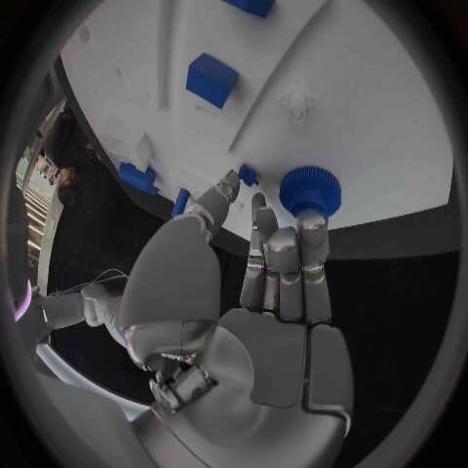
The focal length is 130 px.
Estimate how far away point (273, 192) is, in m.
0.144
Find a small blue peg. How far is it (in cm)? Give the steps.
Position in the image: (250, 175)
Edges: (240, 168), (257, 184)
Size in pixels = sqrt((257 - 240)**2 + (184 - 168)**2) = 23 px
Actual size ~ 2.0 cm
Distance = focal length * actual size / size in pixels = 130 * 2.0 / 23 = 11.3 cm
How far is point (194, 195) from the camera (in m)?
0.193
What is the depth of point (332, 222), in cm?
14.7
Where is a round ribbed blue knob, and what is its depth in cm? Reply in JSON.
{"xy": [309, 188], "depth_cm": 9.8}
